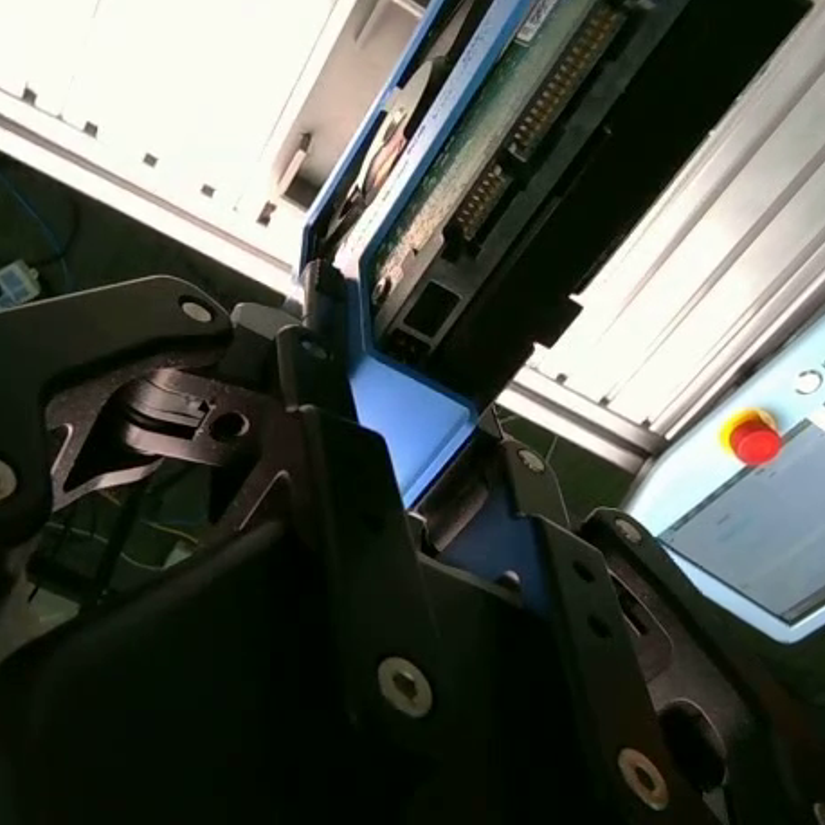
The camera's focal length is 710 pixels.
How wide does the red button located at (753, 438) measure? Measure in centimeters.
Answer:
To fit around the red button located at (753, 438), the fingers should spread 3.1 cm.
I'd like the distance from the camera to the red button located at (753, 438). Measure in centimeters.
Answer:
From where the picture was taken, the red button located at (753, 438) is about 47.0 cm away.
